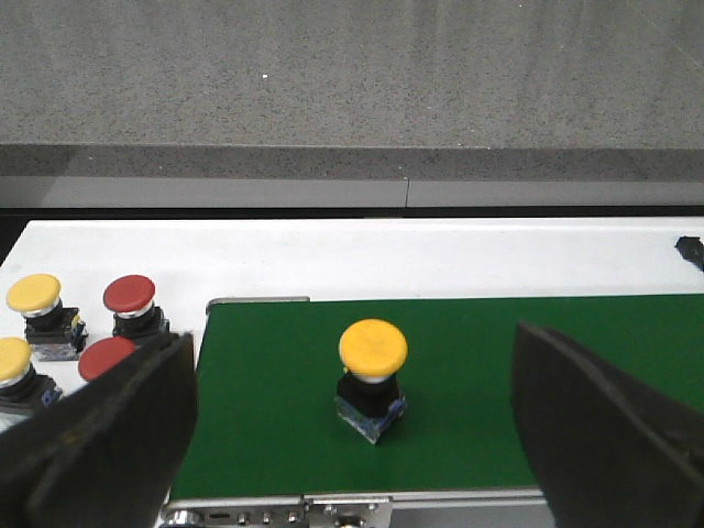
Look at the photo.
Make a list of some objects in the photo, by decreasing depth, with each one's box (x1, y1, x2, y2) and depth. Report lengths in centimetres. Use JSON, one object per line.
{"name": "black plastic part", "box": [25, 306, 86, 352], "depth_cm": 43.6}
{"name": "black plastic part", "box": [112, 306, 169, 344], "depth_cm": 43.5}
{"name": "red push button", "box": [103, 275, 155, 312], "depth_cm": 41.8}
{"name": "yellow push button", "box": [7, 274, 61, 312], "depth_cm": 41.6}
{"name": "black plastic part", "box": [0, 366, 61, 416], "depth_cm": 39.3}
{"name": "yellow push button", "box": [0, 338, 31, 383], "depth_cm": 37.5}
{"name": "green board", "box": [172, 295, 704, 499], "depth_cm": 34.7}
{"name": "black plastic part", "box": [337, 372, 400, 418], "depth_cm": 32.4}
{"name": "yellow push button", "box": [340, 319, 408, 377], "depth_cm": 30.3}

